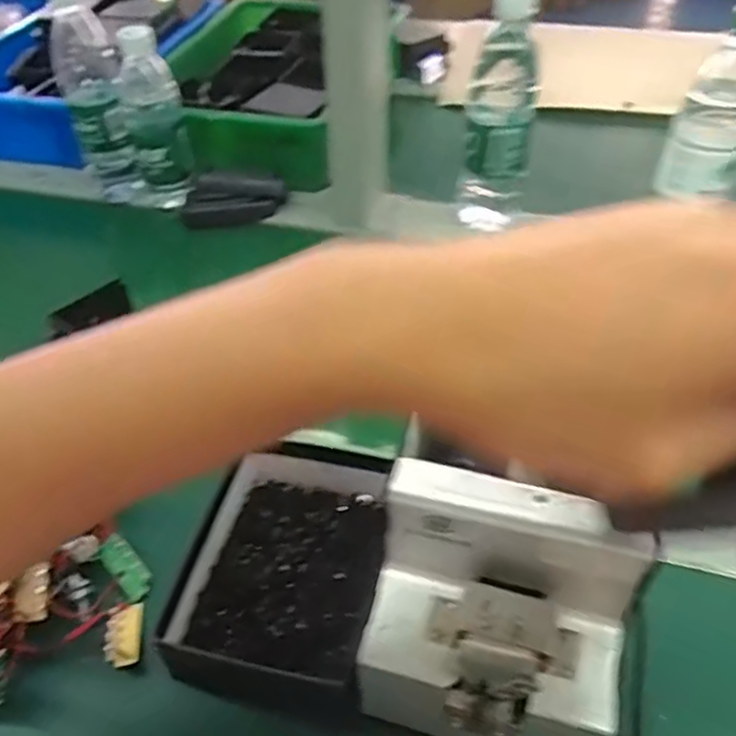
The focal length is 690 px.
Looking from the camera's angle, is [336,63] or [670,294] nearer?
[670,294]

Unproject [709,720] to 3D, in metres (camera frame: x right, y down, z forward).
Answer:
(0.207, 0.215, 0.421)

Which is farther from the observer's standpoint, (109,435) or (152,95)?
(152,95)

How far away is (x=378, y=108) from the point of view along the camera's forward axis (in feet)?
2.397

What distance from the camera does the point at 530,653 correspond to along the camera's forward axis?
0.316 m

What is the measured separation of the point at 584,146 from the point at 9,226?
3.170 ft

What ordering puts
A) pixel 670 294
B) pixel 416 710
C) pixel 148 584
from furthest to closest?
1. pixel 148 584
2. pixel 416 710
3. pixel 670 294

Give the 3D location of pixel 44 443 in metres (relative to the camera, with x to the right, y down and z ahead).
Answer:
(-0.107, 0.025, 0.221)

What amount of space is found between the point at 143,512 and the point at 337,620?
0.155 metres

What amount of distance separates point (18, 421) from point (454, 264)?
0.481ft

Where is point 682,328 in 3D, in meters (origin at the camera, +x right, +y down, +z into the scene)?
(0.063, -0.008, 0.144)

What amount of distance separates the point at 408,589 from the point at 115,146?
656mm

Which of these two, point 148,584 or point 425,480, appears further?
point 148,584

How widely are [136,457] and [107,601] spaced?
253mm

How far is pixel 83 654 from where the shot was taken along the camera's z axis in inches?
15.99

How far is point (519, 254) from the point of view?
0.522ft

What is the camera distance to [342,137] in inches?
27.68

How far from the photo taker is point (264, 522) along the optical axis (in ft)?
1.546

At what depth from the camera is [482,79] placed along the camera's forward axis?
66.7 centimetres

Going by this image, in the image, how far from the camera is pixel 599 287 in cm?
14.9

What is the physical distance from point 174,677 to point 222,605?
54 mm

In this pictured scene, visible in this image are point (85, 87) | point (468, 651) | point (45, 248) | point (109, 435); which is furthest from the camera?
point (45, 248)

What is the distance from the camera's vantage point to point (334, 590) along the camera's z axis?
0.430 metres
